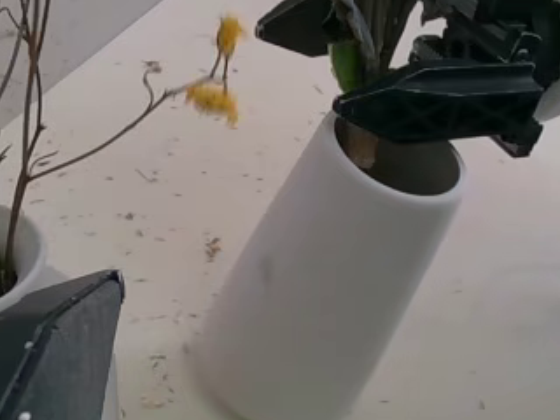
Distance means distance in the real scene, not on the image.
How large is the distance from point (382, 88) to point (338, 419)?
165mm

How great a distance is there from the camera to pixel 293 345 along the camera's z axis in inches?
11.07

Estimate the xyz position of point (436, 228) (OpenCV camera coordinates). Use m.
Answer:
(0.056, 0.007, 0.247)

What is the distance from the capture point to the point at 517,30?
10.27 inches

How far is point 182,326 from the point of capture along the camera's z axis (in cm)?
35.3

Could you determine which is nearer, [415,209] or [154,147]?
[415,209]

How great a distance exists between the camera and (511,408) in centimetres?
33.7

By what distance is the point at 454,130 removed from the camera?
236 millimetres

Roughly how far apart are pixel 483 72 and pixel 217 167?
257 mm

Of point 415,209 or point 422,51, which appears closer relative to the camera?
point 415,209

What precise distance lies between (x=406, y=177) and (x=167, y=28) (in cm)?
42.0

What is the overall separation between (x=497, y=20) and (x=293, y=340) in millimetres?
148

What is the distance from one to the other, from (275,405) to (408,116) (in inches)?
5.63

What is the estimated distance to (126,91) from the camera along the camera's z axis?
0.527 meters

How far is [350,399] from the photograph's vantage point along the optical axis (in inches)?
12.16

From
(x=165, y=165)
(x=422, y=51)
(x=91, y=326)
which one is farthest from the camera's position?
(x=165, y=165)

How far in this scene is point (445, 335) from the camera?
37.1 centimetres

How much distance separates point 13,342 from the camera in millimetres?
74

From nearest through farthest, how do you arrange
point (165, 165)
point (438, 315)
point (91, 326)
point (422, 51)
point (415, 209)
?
point (91, 326) < point (415, 209) < point (422, 51) < point (438, 315) < point (165, 165)

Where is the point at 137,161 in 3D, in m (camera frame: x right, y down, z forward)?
(-0.094, -0.031, 0.458)

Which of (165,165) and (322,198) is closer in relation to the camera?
(322,198)

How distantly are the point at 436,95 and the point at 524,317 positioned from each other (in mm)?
210

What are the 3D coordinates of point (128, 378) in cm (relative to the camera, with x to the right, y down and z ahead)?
(-7.2, 8.0, 32.5)
